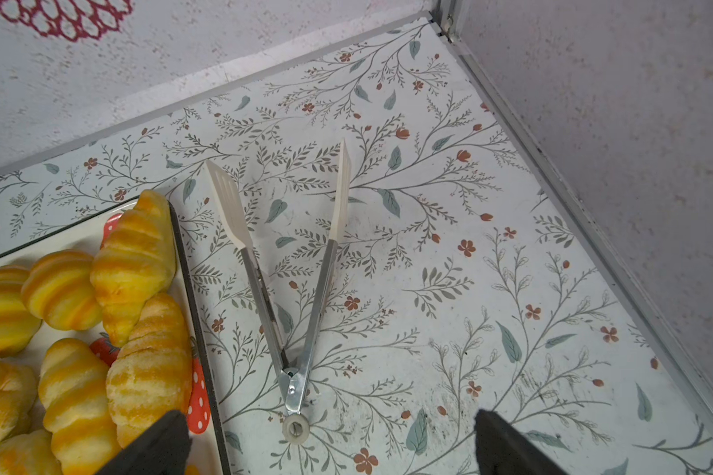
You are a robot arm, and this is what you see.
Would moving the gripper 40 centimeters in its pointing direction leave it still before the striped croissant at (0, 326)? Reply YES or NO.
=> NO
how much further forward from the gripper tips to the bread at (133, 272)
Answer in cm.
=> 18.3
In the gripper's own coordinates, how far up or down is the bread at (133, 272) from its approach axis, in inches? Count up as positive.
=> -1.9
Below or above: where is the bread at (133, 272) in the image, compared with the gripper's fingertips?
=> above
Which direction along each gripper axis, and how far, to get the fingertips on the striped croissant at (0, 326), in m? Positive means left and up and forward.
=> (+0.328, -0.101, +0.176)
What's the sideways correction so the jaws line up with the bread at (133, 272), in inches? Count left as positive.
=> +7.2
